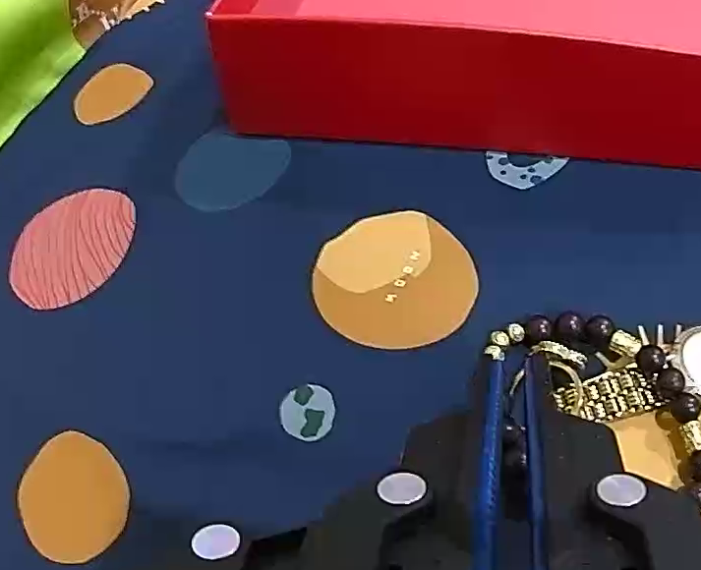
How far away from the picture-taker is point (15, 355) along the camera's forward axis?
0.165m

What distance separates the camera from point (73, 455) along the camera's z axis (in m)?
0.147

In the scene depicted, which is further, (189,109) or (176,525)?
(189,109)

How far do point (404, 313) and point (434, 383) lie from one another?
0.072 ft

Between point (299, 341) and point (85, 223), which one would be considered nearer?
point (299, 341)

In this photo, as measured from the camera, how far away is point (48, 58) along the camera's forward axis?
0.807 ft

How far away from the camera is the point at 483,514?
75mm

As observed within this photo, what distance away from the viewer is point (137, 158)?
20.7cm

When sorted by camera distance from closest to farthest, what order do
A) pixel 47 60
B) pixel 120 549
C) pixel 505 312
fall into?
pixel 120 549, pixel 505 312, pixel 47 60

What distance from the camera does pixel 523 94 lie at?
16.9 centimetres

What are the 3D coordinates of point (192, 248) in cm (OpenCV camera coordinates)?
(-4.9, -1.0, 18.2)

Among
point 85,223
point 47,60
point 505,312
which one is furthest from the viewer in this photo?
point 47,60

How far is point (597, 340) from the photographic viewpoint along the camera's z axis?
0.486 feet

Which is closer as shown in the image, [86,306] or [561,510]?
[561,510]

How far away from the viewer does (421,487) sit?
78mm

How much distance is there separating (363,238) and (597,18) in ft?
0.519

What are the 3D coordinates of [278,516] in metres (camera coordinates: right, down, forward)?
(-0.019, 0.054, 0.136)

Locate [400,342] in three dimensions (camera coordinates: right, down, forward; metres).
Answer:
(0.013, 0.015, 0.158)

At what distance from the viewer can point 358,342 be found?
0.523 ft

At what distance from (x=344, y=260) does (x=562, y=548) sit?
0.386 ft

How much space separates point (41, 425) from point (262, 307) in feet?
0.244

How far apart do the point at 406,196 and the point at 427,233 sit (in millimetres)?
16

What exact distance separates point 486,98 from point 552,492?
0.427 feet
